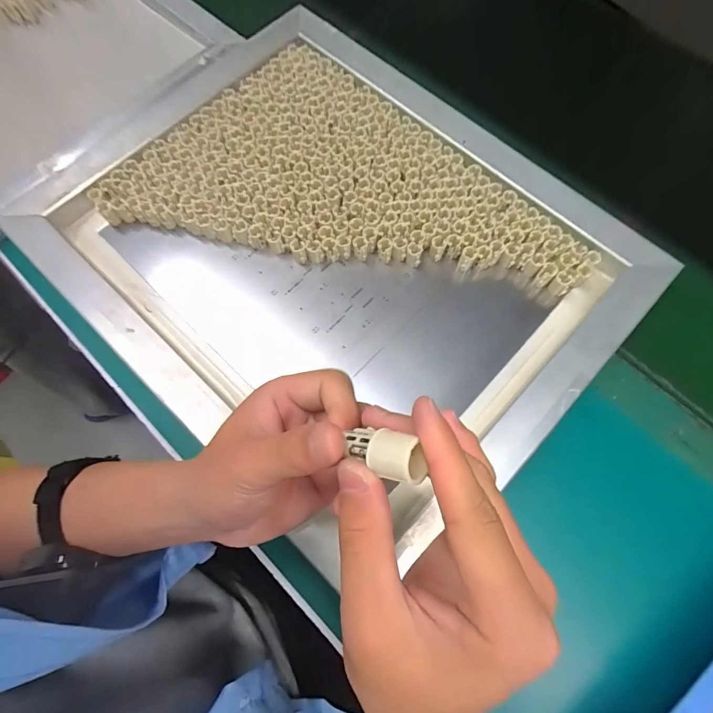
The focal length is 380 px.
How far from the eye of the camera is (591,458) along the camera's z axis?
323 millimetres

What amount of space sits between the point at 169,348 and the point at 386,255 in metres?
0.220

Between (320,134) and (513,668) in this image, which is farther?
(320,134)

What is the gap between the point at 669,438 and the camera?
0.322m

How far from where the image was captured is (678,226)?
833mm

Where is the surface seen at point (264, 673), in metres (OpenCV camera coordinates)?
(-0.079, 0.274, 0.308)

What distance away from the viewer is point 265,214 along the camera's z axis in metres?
0.388

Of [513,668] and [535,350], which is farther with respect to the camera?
[535,350]

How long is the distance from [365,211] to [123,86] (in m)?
0.387

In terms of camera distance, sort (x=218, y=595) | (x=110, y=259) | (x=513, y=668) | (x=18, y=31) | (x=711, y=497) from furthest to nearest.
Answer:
(x=18, y=31) > (x=110, y=259) > (x=218, y=595) > (x=711, y=497) > (x=513, y=668)

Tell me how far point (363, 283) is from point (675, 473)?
320 mm

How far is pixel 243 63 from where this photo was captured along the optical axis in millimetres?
482

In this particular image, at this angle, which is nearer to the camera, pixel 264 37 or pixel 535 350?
pixel 535 350

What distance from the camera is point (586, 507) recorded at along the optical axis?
0.319 m

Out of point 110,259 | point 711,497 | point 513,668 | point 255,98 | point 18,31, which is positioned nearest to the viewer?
point 513,668

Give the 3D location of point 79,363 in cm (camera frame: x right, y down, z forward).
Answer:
(-54.9, 1.7, 75.7)

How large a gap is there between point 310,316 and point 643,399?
320 mm

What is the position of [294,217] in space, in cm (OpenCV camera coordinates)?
(-6.1, -13.7, 38.7)

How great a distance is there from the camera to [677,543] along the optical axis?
0.956ft

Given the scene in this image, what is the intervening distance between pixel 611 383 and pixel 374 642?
0.327m

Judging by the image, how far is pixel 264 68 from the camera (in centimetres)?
45.7

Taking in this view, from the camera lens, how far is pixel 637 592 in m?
0.291

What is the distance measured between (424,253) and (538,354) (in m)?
0.149
